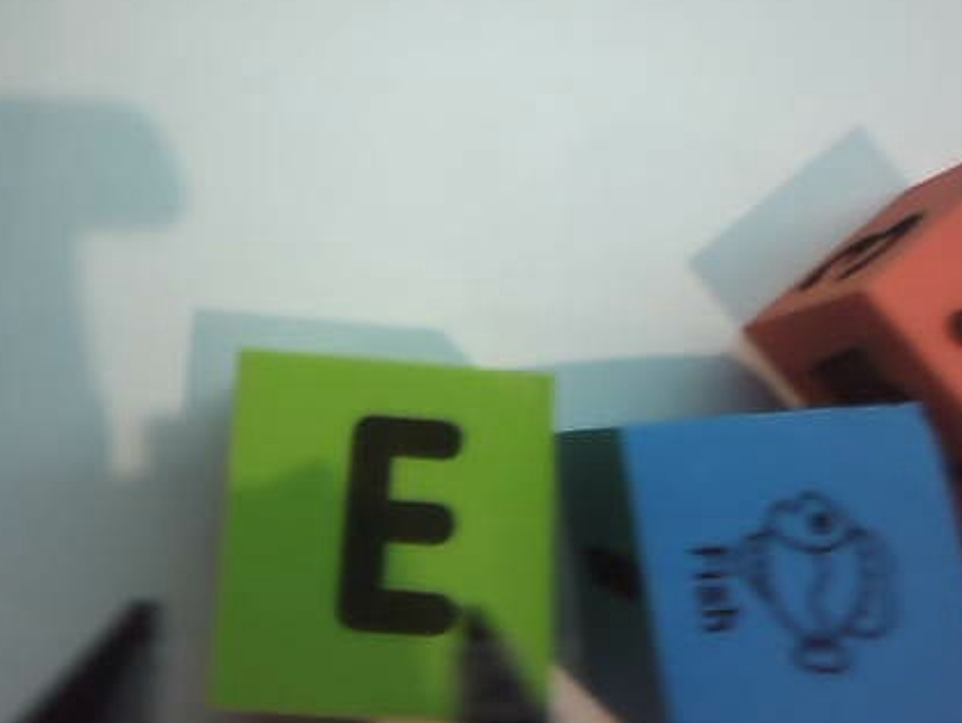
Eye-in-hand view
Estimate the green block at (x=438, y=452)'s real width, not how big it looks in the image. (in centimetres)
It's about 4.8cm across.
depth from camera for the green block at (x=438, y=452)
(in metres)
It's 0.158m away.
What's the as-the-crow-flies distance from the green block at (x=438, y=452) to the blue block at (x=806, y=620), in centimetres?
Looks like 6.0cm.
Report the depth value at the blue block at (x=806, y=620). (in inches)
Roughly 6.1in.
